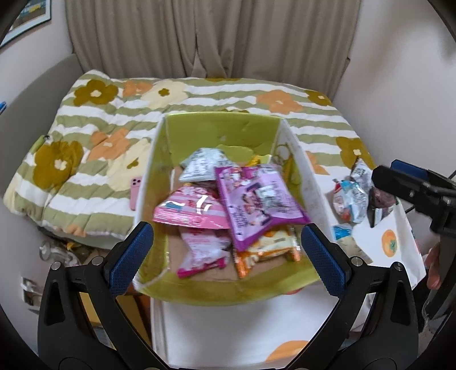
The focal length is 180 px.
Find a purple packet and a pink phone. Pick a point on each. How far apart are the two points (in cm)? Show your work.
Purple packet: pixel (257, 201), depth ≈ 22.8 cm
Pink phone: pixel (135, 185), depth ≈ 55.5 cm
Difference in the image plane ≈ 36.2 cm
Depth difference = 55.5 − 22.8 = 32.7 cm
Straight-line distance = √(difference in the image plane² + depth difference²) = √(36.2² + 32.7²) = 48.8 cm
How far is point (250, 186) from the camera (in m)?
0.239
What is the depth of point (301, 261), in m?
0.244
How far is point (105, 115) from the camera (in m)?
0.716
